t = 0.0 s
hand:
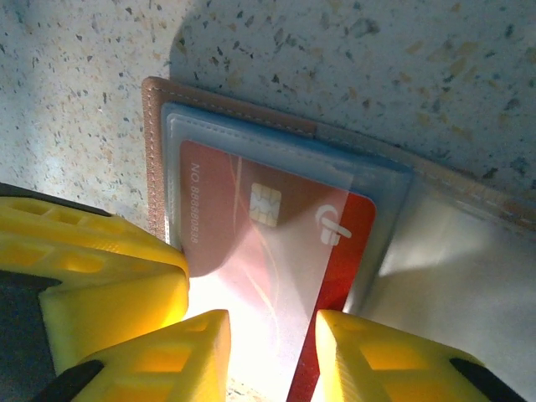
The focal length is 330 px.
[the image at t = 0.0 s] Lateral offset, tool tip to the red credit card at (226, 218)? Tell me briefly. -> 0.014 m left.
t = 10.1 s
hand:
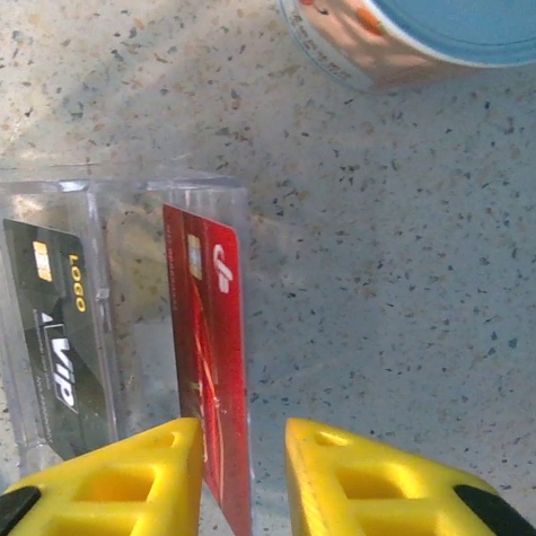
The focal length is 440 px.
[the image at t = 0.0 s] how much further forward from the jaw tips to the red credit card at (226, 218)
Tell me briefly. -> Estimated 0.014 m.
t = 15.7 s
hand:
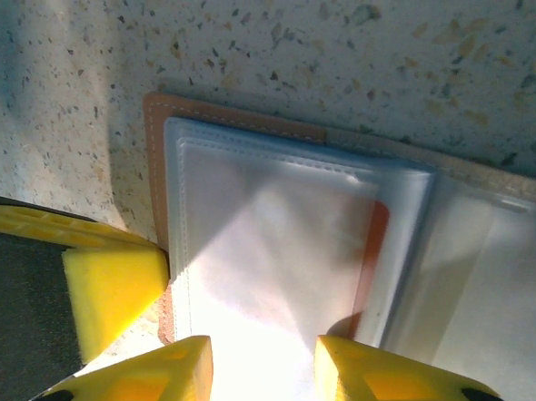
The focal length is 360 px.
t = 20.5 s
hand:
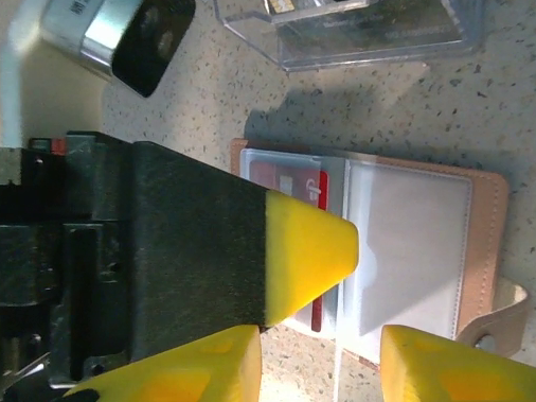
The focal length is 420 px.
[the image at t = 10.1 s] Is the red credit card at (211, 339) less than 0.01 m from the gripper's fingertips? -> No.
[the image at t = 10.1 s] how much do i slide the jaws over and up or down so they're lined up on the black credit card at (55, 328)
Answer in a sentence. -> Translate 0.055 m left and 0.001 m up.
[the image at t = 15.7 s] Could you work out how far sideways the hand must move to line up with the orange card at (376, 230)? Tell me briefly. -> 0.025 m right or so.
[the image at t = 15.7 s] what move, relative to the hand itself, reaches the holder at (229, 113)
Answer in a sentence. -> The move is 0.010 m left, 0.056 m up and 0.032 m forward.
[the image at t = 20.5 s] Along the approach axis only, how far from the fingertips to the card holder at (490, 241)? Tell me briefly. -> 0.066 m in the pointing direction.
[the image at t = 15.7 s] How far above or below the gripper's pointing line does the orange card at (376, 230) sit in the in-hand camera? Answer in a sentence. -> I'd say 0.034 m up.
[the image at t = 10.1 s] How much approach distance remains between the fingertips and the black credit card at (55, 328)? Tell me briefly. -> 0.040 m ahead.
